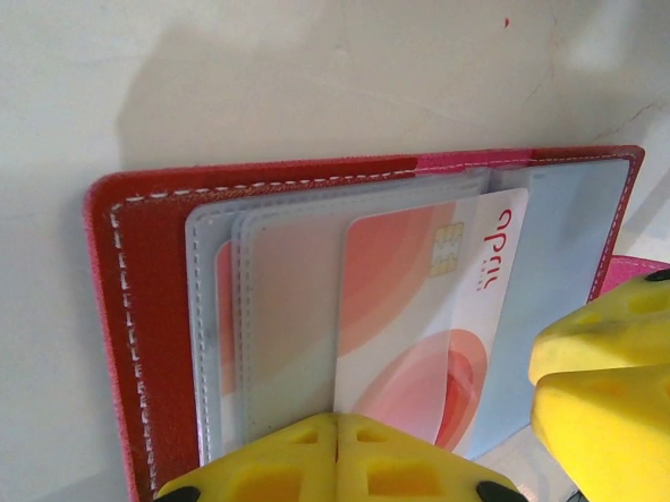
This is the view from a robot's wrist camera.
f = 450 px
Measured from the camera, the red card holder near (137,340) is 65 millimeters away.
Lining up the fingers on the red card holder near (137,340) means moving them 30 millimeters to the left and 35 millimeters up.
